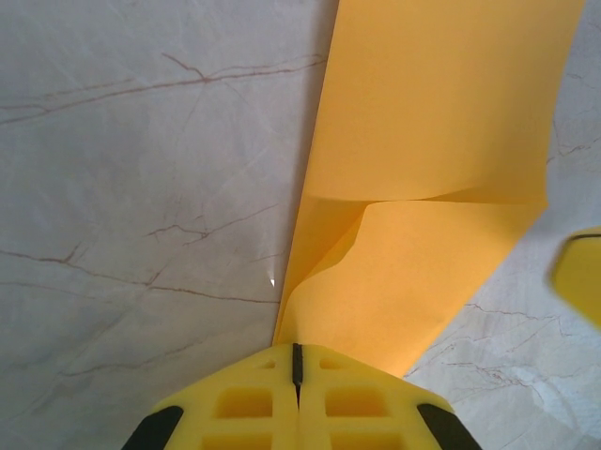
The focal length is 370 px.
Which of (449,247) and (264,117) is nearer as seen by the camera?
(264,117)

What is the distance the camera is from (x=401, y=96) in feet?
0.293

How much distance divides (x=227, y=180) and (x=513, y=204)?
4.17 inches

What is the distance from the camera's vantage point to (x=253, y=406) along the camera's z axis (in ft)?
0.235

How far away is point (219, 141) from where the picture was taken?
7.0cm

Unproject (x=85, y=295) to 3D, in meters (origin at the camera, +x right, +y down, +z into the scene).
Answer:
(-0.037, 0.012, 0.065)

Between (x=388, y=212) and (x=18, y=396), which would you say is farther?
(x=388, y=212)

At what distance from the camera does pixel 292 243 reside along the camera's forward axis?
0.085 meters

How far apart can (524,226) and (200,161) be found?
0.125m

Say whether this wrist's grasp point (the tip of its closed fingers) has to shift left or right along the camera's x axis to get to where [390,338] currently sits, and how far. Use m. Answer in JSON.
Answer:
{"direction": "right", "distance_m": 0.028}

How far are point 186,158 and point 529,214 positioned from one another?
128 mm

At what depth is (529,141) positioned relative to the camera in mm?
124

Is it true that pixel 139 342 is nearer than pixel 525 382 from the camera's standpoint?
Yes

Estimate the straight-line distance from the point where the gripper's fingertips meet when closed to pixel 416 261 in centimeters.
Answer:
4.5

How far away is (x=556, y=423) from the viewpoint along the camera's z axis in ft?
0.722

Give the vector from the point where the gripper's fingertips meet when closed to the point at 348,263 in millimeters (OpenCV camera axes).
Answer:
(13, -26, 1)

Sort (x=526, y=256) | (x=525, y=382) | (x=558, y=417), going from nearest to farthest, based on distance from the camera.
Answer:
(x=526, y=256) → (x=525, y=382) → (x=558, y=417)

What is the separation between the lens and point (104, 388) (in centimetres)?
7.1

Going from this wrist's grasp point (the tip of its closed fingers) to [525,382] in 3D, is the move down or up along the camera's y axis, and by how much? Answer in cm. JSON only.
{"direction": "down", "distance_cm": 4.2}

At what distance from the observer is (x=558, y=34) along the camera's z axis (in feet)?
0.381

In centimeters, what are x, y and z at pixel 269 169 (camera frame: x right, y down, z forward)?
(-0.5, -1.2, 7.7)

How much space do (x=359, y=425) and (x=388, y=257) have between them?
5.1cm

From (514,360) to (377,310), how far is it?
0.341 feet

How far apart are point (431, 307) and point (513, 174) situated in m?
0.053

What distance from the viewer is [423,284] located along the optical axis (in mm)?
112

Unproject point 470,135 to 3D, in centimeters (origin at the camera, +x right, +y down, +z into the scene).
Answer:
(5.1, -2.6, 10.7)

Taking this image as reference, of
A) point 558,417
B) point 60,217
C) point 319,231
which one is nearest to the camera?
point 60,217
